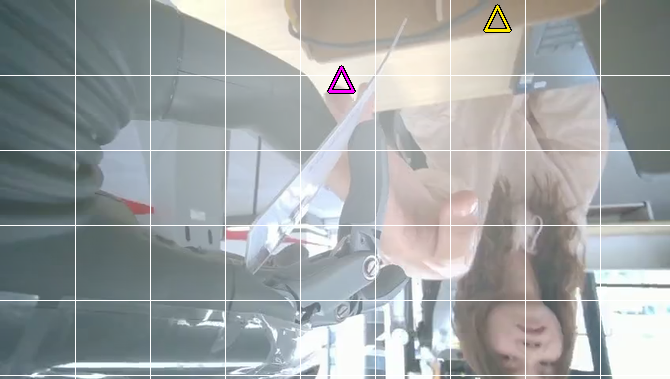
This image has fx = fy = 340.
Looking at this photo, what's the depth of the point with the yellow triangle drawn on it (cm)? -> 22.4
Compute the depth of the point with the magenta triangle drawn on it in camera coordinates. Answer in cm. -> 53.8
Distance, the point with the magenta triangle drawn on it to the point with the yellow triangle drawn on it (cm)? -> 33.5
